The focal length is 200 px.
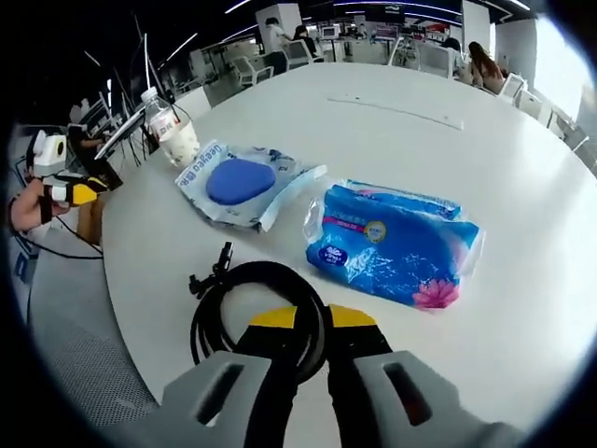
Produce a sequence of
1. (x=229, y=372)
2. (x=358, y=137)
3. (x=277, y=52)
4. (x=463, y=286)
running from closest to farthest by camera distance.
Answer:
(x=229, y=372)
(x=463, y=286)
(x=358, y=137)
(x=277, y=52)

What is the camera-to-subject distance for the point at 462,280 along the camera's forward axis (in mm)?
110

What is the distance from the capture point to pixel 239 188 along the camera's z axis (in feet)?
0.73

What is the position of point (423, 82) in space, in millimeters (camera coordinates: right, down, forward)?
(381, -447, 451)

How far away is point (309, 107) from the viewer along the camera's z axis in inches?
14.51

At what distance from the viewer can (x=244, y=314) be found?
141 mm

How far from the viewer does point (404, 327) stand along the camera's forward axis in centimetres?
11.4

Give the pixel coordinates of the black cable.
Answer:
[210, 308]

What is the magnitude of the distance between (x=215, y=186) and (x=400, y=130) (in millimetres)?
285

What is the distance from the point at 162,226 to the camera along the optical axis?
0.746 feet

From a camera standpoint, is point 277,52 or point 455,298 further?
point 277,52

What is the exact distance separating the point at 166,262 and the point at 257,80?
10.031 ft

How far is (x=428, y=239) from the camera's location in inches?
5.15

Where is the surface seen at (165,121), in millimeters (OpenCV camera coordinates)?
(-253, -173, 254)

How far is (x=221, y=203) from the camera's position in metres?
0.22

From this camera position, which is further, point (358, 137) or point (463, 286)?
point (358, 137)

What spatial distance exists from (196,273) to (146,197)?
255mm

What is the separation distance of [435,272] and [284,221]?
143 mm

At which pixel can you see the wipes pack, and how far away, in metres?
[241, 182], 0.228 metres
